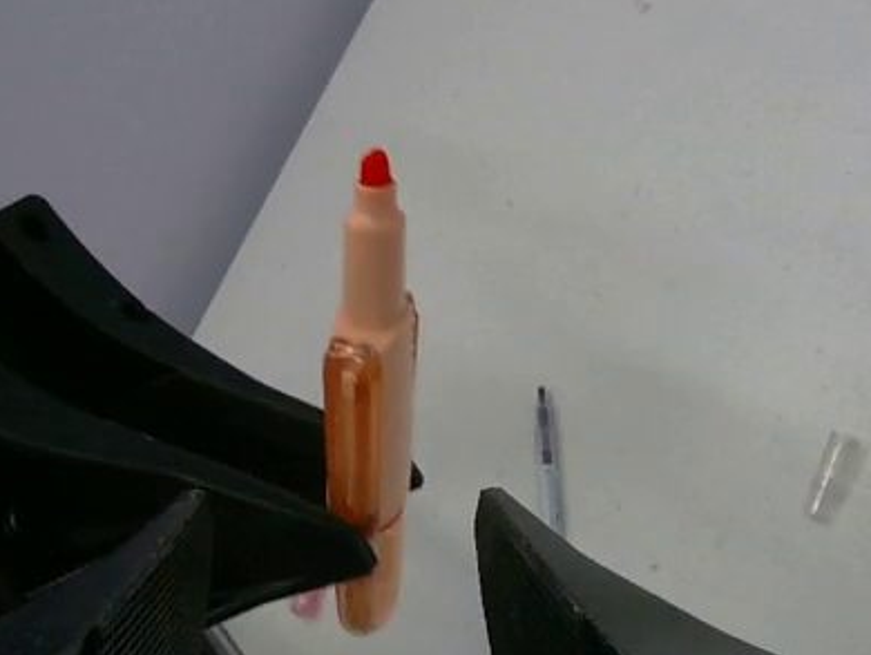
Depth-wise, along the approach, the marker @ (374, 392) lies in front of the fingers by 0.015 m.
